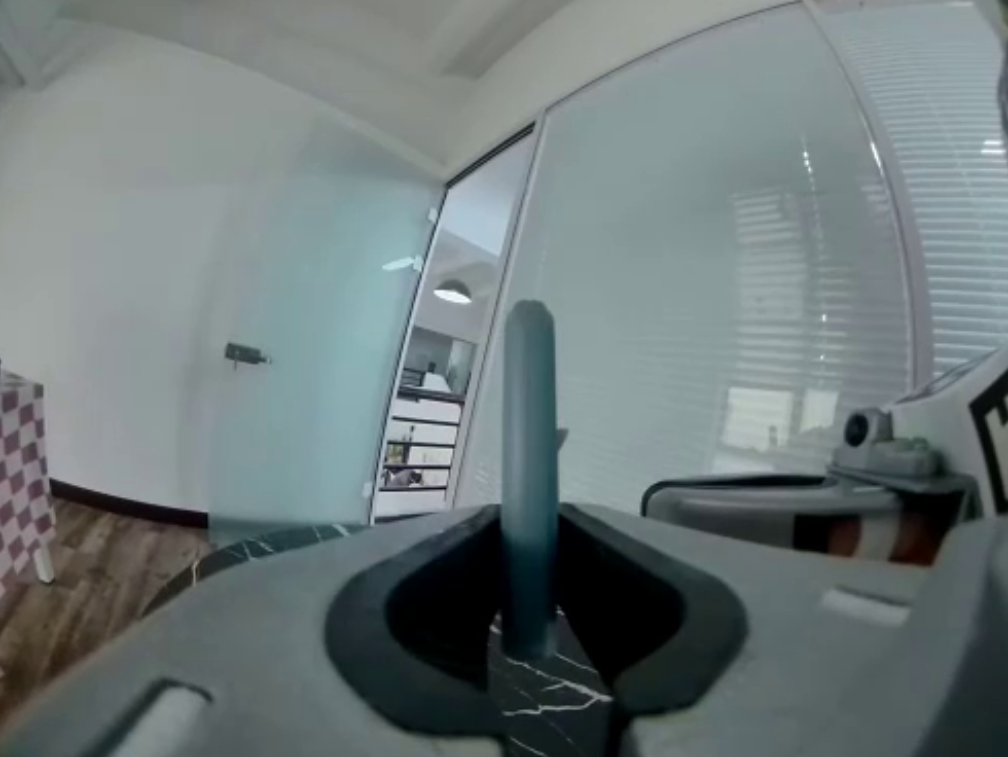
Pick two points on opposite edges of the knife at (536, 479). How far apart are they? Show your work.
Actual span ~ 1.8 cm
Edge pixels: (503, 479), (558, 480)
Apparent span = sqrt((558 - 503)**2 + (480 - 479)**2) = 55 px
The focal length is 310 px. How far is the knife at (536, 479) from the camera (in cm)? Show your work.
Distance = focal length * actual span / apparent span = 310 * 1.8 / 55 = 10.1 cm
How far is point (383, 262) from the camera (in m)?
1.778
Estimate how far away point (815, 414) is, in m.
0.432
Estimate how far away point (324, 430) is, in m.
1.565
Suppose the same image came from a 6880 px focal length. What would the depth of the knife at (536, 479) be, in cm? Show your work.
Distance = focal length * actual span / apparent span = 6880 * 1.8 / 55 = 225.2 cm
